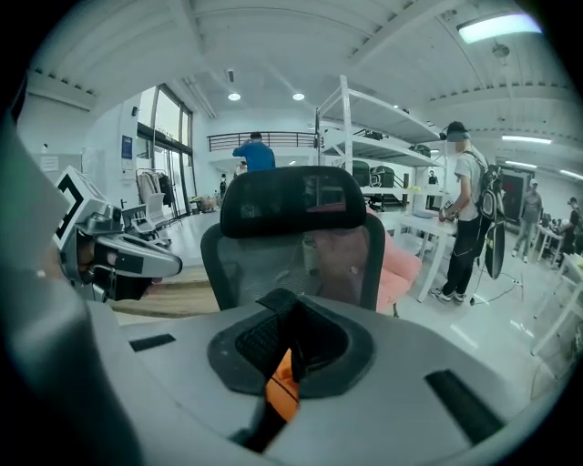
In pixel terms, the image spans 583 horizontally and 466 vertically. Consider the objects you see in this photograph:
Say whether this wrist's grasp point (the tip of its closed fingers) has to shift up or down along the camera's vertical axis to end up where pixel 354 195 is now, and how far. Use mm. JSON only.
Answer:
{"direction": "up", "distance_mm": 133}

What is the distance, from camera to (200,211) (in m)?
4.961

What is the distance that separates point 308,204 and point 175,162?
580.0 centimetres

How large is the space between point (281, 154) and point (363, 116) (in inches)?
239.49

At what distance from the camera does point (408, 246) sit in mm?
1768

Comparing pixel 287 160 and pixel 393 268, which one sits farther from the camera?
pixel 287 160

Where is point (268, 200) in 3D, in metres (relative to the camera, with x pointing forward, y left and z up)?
(0.326, 0.066, 0.070)

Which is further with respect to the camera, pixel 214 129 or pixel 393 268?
pixel 214 129

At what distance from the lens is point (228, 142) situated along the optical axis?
585.4 centimetres

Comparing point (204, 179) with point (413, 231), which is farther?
point (204, 179)

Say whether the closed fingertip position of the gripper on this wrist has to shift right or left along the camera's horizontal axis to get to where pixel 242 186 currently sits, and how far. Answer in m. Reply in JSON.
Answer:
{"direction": "left", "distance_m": 0.118}

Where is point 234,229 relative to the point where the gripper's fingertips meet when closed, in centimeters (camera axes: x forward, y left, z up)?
(20.7, 13.9, 5.2)

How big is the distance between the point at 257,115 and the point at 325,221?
26.151ft

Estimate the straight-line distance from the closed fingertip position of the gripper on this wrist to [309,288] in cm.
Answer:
30.6

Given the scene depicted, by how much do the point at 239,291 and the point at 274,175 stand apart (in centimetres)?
34.1

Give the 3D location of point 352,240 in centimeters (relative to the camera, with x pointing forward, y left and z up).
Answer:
(37.3, -16.0, -3.2)

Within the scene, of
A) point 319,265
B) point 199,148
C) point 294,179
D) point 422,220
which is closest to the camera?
point 294,179

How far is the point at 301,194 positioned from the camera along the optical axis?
33.4 centimetres

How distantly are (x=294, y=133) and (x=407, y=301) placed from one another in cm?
779.5

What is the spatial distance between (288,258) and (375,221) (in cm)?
27.0

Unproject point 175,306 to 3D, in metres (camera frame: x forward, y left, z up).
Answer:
(1.035, 1.231, -0.789)

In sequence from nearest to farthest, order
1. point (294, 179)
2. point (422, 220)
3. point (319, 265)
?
point (294, 179)
point (319, 265)
point (422, 220)

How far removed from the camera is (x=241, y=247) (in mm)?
366

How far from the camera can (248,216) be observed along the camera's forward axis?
0.317 meters

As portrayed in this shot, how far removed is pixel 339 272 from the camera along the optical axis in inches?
15.04

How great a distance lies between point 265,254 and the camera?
374mm

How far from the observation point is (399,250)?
33.59 inches
